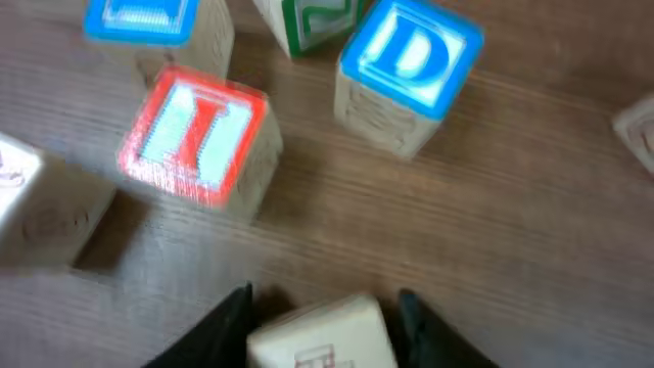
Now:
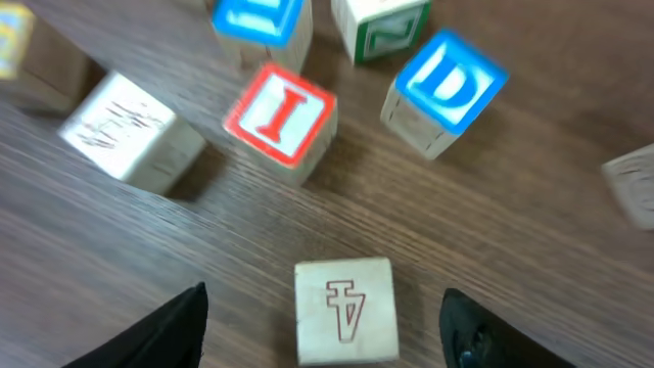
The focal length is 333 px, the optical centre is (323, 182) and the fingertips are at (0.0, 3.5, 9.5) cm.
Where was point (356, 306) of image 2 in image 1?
out of view
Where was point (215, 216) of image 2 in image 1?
[142, 286]
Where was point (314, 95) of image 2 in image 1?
[236, 101]
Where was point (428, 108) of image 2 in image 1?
[392, 92]
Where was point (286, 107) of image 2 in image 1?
[201, 123]
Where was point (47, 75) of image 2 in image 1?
out of view
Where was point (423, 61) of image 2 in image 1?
[372, 31]
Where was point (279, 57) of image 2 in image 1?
[184, 59]
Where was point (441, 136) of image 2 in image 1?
[417, 126]
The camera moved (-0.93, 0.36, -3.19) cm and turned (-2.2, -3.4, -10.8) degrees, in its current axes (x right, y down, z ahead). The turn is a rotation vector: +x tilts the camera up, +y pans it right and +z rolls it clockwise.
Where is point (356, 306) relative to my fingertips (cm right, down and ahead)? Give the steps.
In image 1: out of view, so can't triangulate
Estimated depth: about 9.4 cm
Right of the camera = (x - centre x) * depth / focal length = (356 - 323) * 9.4 / 333 = 0.9 cm
Down from the camera = (y - centre y) * depth / focal length = (306 - 182) * 9.4 / 333 = 3.5 cm
From the fingertips = (right, down, depth) - fingertips = (0.9, 3.5, 9.4) - (0.0, 3.5, 9.5) = (0.9, 0.0, -0.1) cm
If I closed now, would that point be between the fingertips? yes
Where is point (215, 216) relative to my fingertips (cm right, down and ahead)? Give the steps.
In image 1: (142, 286)
Lens distortion: small
Without the rotation = (142, 286) rotated by (2.2, 3.4, 10.8) degrees = (154, 237)
Disparity in x = 154 - 215 = -61 px
Pixels from centre = 154 - 323 = -169 px
Depth = (focal length * move right - pixels from centre * move ahead) / disparity = (333 * (-0.93) - (-169) * (-3.19)) / (-61) = (-309.69 - 539.11) / (-61) = -848.8 / (-61) = 13.9 cm
Right of the camera = (x - centre x) * depth / focal length = (215 - 323) * 13.9 / 333 = -4.5 cm
Down from the camera = (y - centre y) * depth / focal length = (216 - 182) * 13.9 / 333 = 1.4 cm
From the fingertips = (right, down, depth) - fingertips = (-4.5, 1.4, 13.9) - (0.0, 3.5, 9.5) = (-4.5, -2.1, 4.4) cm
If I closed now, would that point be between the fingertips? no
